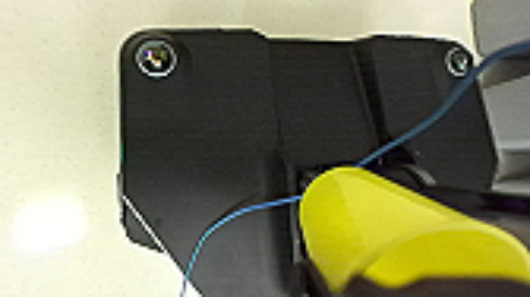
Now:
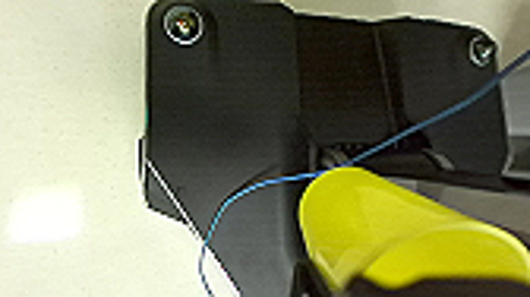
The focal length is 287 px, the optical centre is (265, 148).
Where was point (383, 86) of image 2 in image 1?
[362, 104]
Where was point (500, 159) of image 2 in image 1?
[488, 169]
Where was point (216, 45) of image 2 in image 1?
[190, 76]
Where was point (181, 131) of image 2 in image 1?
[157, 163]
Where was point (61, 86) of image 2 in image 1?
[46, 122]
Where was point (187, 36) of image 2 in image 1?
[160, 68]
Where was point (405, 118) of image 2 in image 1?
[386, 133]
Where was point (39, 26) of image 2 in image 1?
[23, 65]
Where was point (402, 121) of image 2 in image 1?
[383, 137]
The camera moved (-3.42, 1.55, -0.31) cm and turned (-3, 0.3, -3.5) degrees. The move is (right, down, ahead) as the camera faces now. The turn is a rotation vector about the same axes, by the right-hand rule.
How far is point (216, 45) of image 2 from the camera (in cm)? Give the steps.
Same point in image 1: (190, 76)
Lens distortion: small
Without the rotation = (190, 76) rotated by (3, -0.3, 3.5) degrees = (192, 55)
Parallax in x = 192 − 216 = -24 px
Pixels from centre = 192 − 265 = -73 px
Depth = (focal length × move right − pixels from centre × move ahead) / parallax = (287 × (-3.42) − (-73) × (-0.31)) / (-24) = (-981.54 − 22.63) / (-24) = -1004.17 / (-24) = 41.8 cm
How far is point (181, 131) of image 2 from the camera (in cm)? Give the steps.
Same point in image 1: (157, 163)
Lens distortion: small
Without the rotation = (157, 163) rotated by (3, -0.3, 3.5) degrees = (155, 141)
Parallax in x = 155 − 181 = -26 px
Pixels from centre = 155 − 265 = -110 px
Depth = (focal length × move right − pixels from centre × move ahead) / parallax = (287 × (-3.42) − (-110) × (-0.31)) / (-26) = (-981.54 − 34.1) / (-26) = -1015.64 / (-26) = 39.1 cm
